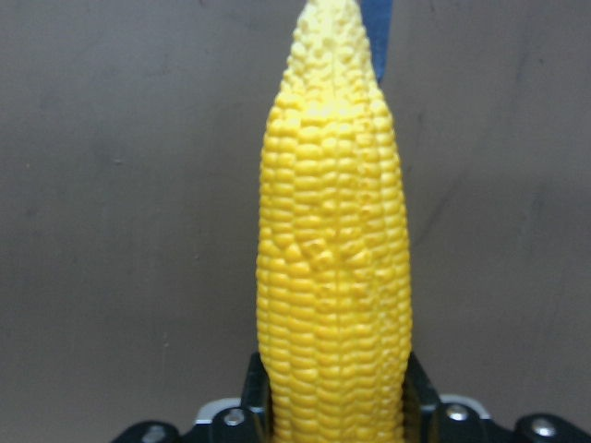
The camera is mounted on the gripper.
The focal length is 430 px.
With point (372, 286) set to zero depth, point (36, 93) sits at 1.6 inches.
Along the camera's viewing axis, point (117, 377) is 7.1 inches out.
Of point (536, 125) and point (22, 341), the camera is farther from point (22, 341).
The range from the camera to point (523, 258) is 6.0 inches.
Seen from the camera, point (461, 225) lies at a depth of 6.0 inches.
